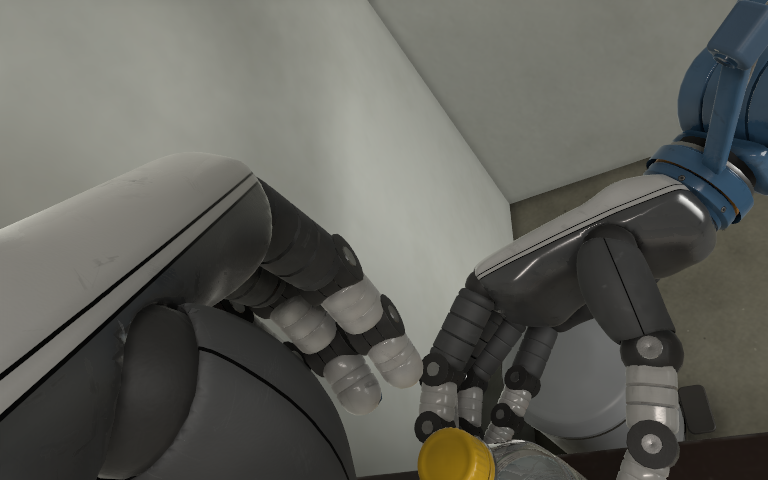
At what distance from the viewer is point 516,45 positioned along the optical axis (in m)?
1.249

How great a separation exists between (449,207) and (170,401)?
3.809 feet

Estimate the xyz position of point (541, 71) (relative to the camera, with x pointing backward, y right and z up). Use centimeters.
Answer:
(-130.1, 37.1, 39.7)

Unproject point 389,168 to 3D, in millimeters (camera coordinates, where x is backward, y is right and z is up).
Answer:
(-1026, 10, 133)

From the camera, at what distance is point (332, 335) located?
24.8 cm

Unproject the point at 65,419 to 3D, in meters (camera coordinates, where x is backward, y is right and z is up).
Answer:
(-0.077, -0.045, -0.025)

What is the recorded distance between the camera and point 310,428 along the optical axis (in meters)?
0.111

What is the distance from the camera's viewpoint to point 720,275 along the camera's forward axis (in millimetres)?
1237

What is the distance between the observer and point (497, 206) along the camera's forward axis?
5.150 feet

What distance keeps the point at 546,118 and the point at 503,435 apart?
1.162m

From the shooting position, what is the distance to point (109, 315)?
0.091 meters

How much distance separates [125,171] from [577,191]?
52.05 inches

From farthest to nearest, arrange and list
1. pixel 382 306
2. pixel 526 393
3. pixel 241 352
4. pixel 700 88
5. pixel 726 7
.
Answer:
pixel 726 7 → pixel 526 393 → pixel 700 88 → pixel 382 306 → pixel 241 352

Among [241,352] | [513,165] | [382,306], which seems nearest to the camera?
[241,352]

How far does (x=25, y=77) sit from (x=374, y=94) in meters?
0.681

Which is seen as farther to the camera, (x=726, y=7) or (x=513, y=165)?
(x=513, y=165)

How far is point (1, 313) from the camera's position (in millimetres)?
78

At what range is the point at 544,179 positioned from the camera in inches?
62.77

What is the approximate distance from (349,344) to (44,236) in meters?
0.169

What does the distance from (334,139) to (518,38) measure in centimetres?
59.4

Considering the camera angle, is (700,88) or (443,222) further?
(443,222)

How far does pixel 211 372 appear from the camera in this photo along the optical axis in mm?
99

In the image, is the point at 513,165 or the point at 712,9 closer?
the point at 712,9
